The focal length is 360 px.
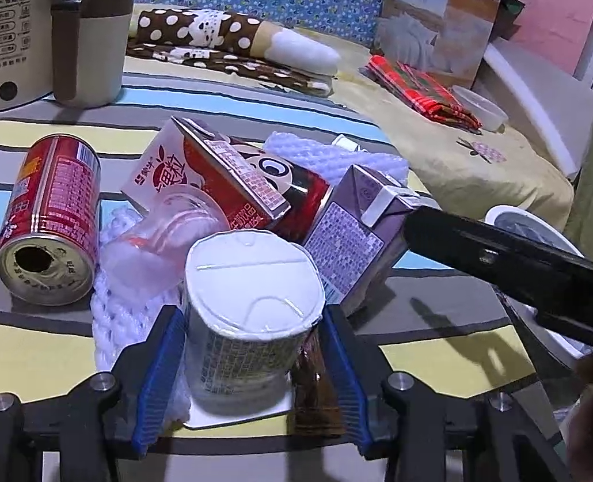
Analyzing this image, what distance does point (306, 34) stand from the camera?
125.3cm

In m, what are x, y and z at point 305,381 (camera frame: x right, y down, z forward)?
(0.005, 0.062, 0.148)

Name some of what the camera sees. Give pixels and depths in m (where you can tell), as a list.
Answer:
- red can [51, 215]: 0.123 m
- lidded mug [90, 37]: 0.234 m
- white foil-lidded cup [251, 295]: 0.109 m
- white foam net [118, 313]
- red-and-pink carton [210, 174]: 0.155 m

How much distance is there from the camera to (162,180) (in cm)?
15.9

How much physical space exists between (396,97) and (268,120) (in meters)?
0.690

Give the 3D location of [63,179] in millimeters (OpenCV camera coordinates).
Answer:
(-109, -28, 139)

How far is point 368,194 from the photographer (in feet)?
0.508

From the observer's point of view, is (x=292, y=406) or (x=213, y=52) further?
(x=213, y=52)

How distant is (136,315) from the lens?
0.139 meters

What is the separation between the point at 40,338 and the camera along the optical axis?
128 millimetres

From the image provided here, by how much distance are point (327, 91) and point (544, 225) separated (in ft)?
1.717

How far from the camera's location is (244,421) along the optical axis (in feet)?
0.450

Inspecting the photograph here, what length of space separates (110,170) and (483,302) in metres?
0.299

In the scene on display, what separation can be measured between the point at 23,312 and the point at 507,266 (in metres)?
0.203

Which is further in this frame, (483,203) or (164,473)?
(483,203)

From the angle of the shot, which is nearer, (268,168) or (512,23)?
(268,168)

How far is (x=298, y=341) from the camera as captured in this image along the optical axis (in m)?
0.110

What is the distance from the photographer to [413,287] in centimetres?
23.5
